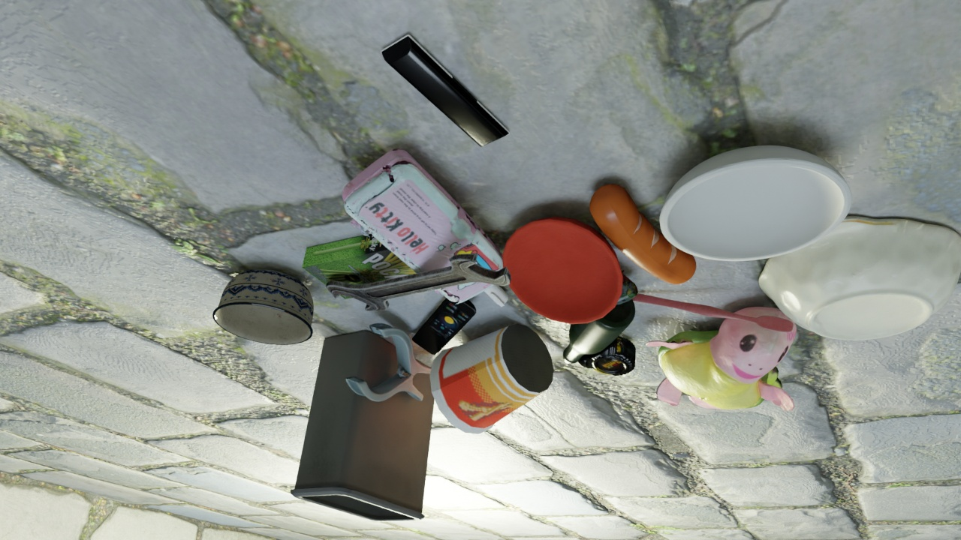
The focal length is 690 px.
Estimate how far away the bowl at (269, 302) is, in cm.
82.6
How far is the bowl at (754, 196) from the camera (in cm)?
58.6
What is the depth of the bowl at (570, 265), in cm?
68.1
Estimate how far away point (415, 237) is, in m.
0.635
